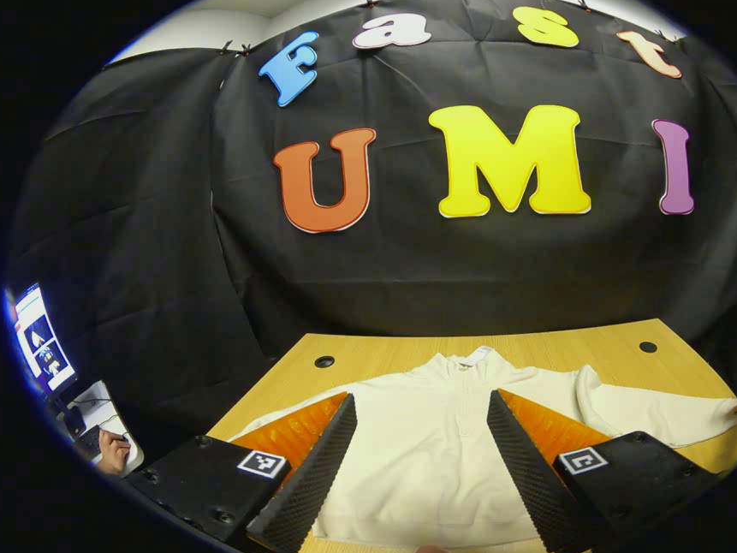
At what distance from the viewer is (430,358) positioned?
0.596 metres

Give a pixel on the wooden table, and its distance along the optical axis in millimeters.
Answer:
[547, 355], 483 millimeters

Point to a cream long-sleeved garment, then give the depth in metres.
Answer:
(427, 457), 0.317 metres

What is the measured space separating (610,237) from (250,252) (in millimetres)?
970

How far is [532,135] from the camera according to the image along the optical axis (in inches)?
16.79

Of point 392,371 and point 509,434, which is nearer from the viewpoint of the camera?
point 509,434

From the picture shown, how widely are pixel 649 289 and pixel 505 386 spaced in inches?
19.31

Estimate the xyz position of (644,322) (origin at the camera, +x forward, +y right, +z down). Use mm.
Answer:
(439, 727, 137)

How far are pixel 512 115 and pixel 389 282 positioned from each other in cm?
53.4

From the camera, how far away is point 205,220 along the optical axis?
75.2cm

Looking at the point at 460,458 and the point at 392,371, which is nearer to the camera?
the point at 460,458

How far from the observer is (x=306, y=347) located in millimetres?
751

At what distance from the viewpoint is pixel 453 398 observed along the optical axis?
442 millimetres

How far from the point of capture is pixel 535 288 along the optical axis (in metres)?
0.536

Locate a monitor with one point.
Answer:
(42,346)

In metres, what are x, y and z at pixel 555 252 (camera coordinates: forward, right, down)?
(0.489, 0.398, -0.065)

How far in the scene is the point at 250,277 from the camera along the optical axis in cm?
84.3

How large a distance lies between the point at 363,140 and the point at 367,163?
72 mm

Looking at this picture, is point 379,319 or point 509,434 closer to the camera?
point 509,434

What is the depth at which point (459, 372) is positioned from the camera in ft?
1.681
